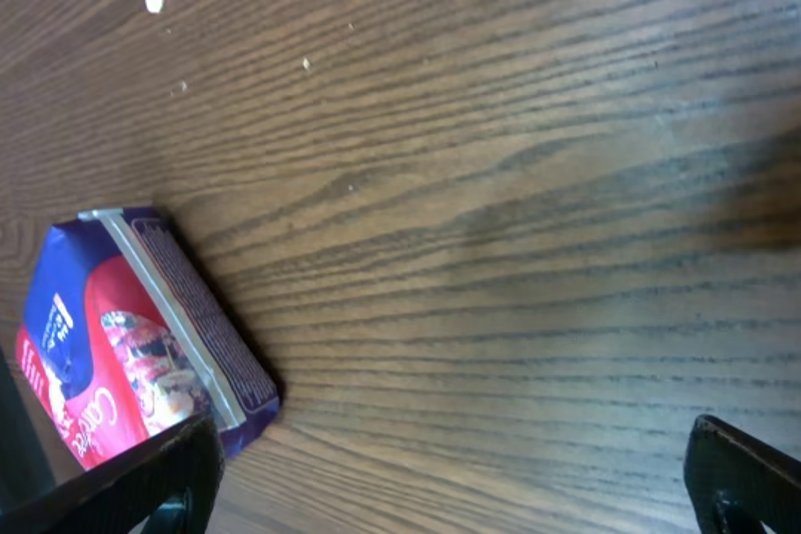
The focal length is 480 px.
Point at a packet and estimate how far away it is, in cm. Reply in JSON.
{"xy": [137, 358], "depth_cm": 20.0}
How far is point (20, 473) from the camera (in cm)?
46.2
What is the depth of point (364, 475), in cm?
22.6
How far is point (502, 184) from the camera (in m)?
0.150
